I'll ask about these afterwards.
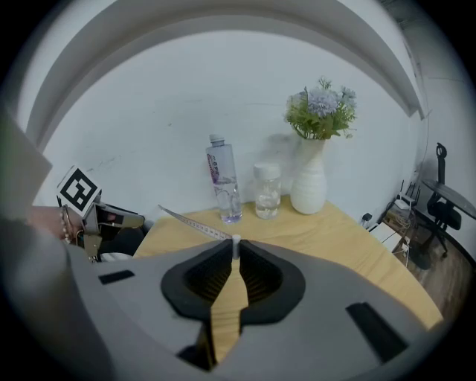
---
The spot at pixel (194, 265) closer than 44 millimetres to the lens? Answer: no
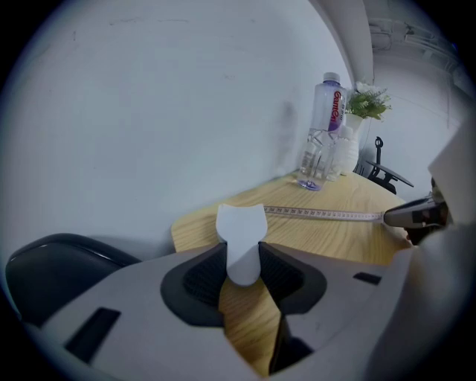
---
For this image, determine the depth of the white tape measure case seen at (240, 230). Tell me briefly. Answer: 106 millimetres from the camera.
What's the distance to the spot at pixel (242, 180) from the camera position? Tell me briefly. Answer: The camera is 193 millimetres from the spot at pixel (242, 180).
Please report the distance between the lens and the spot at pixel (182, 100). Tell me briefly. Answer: Roughly 92 millimetres.
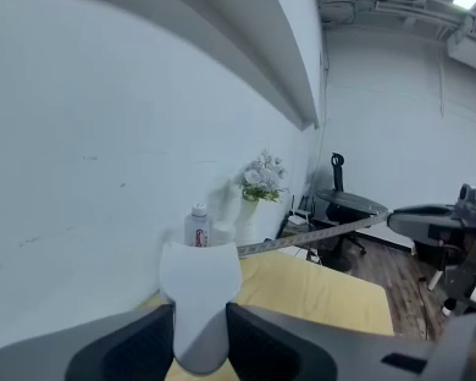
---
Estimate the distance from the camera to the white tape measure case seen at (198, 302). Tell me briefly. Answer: Depth: 98 millimetres.
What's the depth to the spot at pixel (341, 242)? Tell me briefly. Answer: It's about 2130 millimetres away.
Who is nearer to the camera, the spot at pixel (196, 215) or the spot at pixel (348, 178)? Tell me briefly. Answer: That's the spot at pixel (196, 215).
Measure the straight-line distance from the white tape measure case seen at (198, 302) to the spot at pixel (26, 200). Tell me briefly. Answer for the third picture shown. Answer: Roughly 250 millimetres.
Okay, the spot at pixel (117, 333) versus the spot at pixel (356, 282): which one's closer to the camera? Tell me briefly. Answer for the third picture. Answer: The spot at pixel (117, 333) is closer.
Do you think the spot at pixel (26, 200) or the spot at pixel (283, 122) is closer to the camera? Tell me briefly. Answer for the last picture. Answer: Should be the spot at pixel (26, 200).
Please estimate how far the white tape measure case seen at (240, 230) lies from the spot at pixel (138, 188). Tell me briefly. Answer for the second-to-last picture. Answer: The distance is about 122 millimetres.
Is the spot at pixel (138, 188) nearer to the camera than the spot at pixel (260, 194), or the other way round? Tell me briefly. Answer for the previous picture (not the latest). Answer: The spot at pixel (138, 188), by the look of it.
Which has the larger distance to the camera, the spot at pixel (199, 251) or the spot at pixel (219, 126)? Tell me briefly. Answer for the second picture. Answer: the spot at pixel (219, 126)
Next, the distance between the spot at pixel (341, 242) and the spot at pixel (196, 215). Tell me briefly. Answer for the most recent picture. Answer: 2282 millimetres or so.
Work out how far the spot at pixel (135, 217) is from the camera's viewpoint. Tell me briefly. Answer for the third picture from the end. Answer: Maybe 187 millimetres.
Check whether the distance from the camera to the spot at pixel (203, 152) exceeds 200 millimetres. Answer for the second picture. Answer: no
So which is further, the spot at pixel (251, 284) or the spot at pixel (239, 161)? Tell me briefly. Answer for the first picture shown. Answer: It would be the spot at pixel (239, 161).
